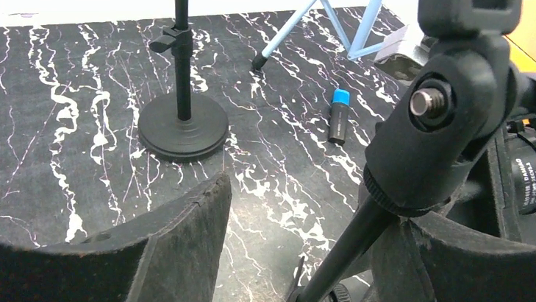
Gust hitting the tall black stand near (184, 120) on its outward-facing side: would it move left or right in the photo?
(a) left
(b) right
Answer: b
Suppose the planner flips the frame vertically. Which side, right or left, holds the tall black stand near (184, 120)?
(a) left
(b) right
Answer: a
